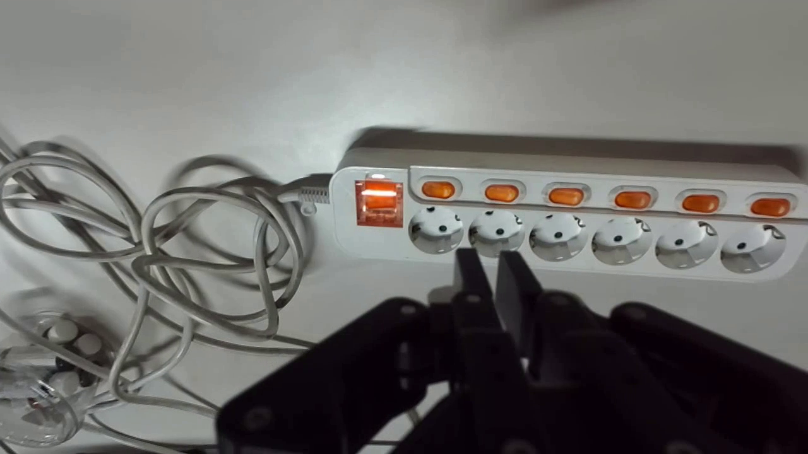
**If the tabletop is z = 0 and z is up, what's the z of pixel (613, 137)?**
0 millimeters.

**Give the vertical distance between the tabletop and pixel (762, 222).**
40 millimeters.

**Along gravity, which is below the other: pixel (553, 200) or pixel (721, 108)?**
Pixel (721, 108).

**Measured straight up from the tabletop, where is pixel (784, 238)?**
41 millimeters.

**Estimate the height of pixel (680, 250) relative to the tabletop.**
27 millimeters.

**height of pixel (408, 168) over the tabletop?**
38 millimeters.

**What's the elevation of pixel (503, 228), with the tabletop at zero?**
25 millimeters.

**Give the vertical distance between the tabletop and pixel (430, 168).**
37 millimeters.

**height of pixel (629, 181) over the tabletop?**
38 millimeters.

